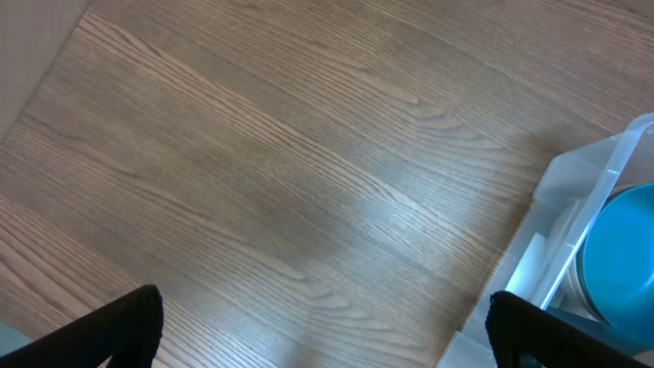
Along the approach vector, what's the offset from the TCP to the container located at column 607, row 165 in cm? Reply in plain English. The gripper's remaining advance to be level with the container located at column 607, row 165 is 22.2 cm.
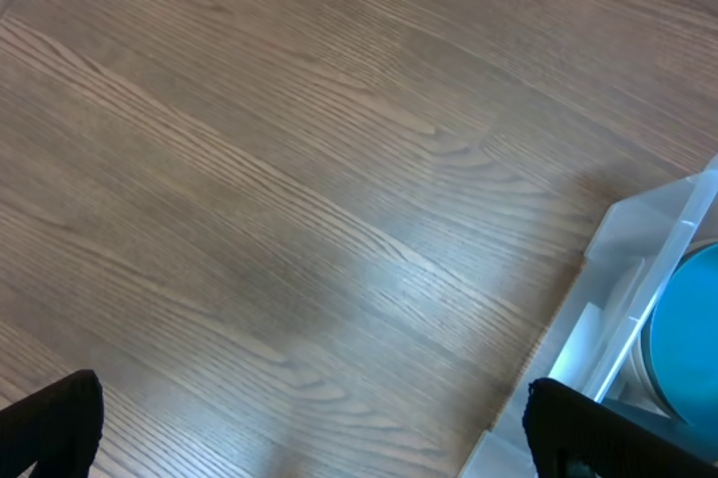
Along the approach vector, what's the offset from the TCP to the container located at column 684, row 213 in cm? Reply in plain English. The gripper's remaining advance to be level with the container located at column 684, row 213 is 22.1 cm.
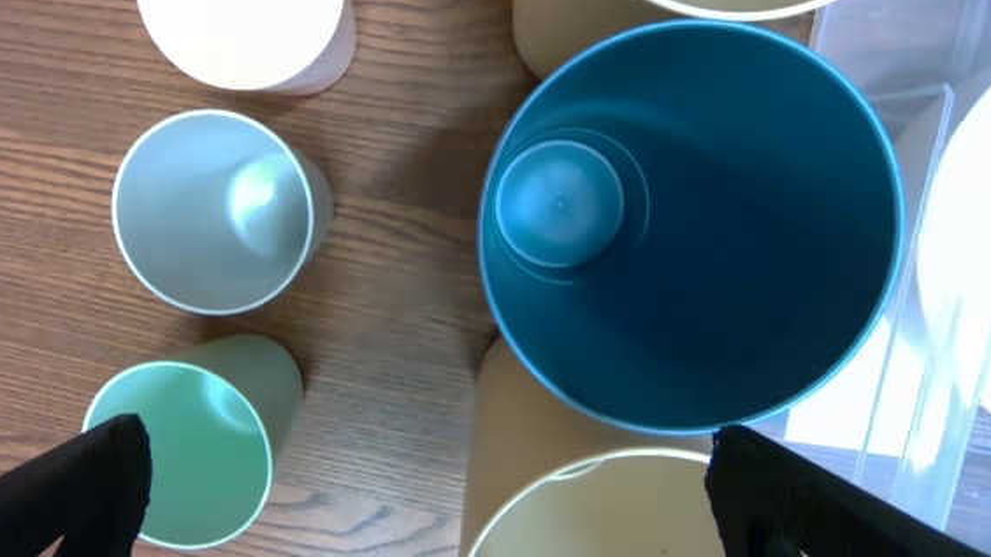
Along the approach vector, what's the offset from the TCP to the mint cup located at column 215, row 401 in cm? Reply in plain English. The gripper's remaining advance to be level with the mint cup located at column 215, row 401 is 16.5 cm.
